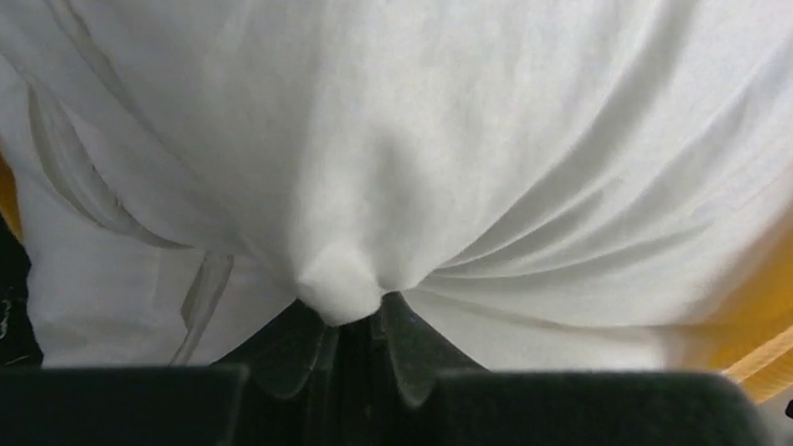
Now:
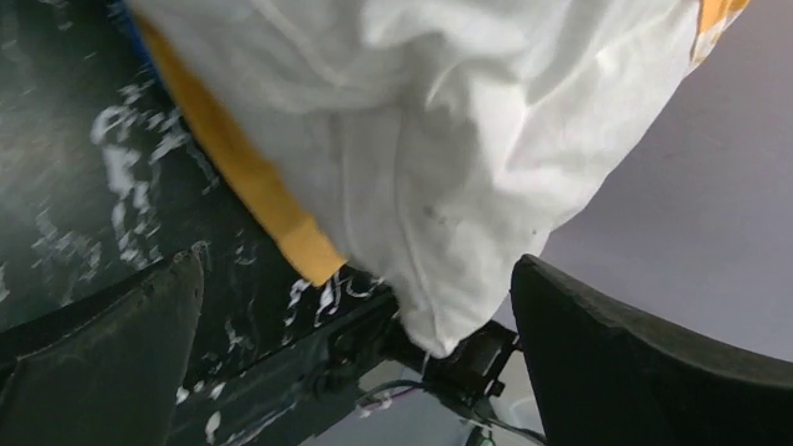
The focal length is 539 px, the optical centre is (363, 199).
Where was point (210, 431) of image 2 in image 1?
hidden
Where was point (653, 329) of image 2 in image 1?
on the gripper
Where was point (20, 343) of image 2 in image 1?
on the gripper
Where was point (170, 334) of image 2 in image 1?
on the gripper
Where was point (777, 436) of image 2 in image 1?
on the gripper
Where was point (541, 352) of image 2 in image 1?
on the gripper
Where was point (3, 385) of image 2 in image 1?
on the gripper
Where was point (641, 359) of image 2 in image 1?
on the gripper
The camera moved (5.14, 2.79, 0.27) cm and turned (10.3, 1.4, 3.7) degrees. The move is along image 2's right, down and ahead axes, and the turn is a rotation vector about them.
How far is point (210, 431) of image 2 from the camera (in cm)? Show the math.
Match in image 1: hidden, so can't triangulate
Depth by eye ≈ 41.6 cm
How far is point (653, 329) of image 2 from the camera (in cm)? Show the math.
Match in image 1: it moves with the camera, so can't triangulate
Depth by eye ≈ 9.1 cm
